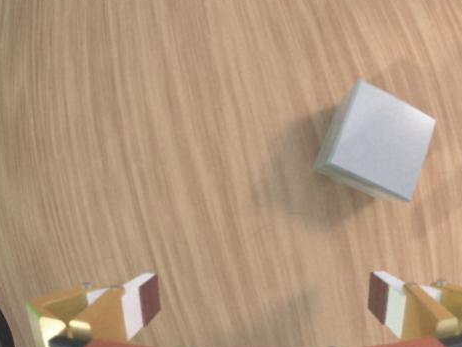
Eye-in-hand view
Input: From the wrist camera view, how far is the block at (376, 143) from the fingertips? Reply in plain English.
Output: The gap from the gripper tips to the block at (376, 143) is around 9.0 cm.
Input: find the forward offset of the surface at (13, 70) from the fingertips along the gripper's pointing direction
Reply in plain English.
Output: Looking down the gripper's axis, the fingertips are behind the surface at (13, 70) by 3.8 cm.
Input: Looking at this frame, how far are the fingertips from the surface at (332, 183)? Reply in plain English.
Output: Measured from the fingertips, the surface at (332, 183) is 7.9 cm away.
